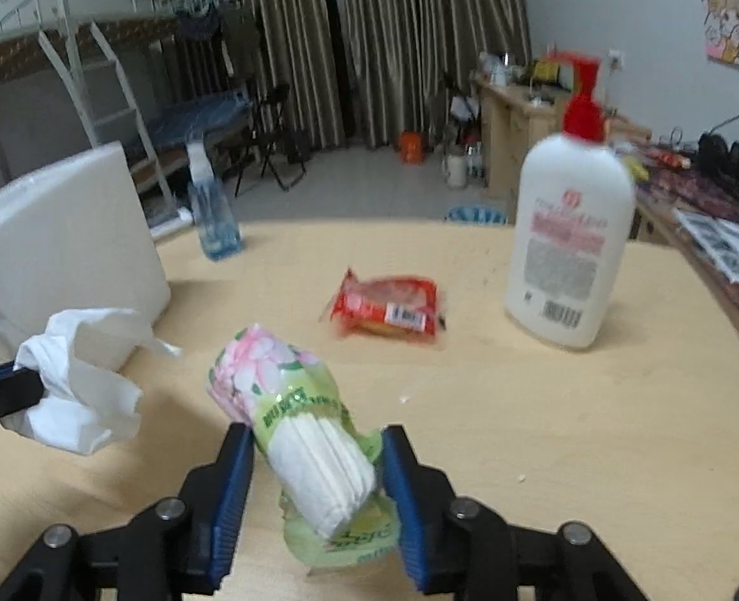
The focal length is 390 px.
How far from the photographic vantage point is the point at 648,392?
22.3cm

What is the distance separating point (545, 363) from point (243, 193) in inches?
111.11

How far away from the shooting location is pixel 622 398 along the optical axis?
0.223m

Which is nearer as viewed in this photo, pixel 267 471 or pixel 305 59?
pixel 267 471

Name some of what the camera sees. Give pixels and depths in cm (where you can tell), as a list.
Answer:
- red snack packet [389, 307]: 27.5 cm
- round wooden bench [602, 409]: 21.7 cm
- white lotion bottle [567, 236]: 21.8 cm
- tissue pack [296, 416]: 9.6 cm
- clear blue spray bottle [213, 212]

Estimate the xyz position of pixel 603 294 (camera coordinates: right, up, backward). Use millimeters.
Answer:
(156, 7, -227)

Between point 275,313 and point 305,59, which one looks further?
point 305,59

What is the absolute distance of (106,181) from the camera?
240 millimetres

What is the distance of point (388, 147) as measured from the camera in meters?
3.423

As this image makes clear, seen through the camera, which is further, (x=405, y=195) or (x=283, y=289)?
(x=405, y=195)

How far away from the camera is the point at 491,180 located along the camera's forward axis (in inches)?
89.87

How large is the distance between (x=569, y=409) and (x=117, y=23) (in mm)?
2669

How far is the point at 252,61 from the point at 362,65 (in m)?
0.953

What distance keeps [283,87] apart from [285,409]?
2.750 meters

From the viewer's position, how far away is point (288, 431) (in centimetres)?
9.3

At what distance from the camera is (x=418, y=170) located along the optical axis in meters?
2.836

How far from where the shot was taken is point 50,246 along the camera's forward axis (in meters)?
0.191

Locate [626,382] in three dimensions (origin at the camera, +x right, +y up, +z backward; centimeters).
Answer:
(18.7, -5.3, -23.3)
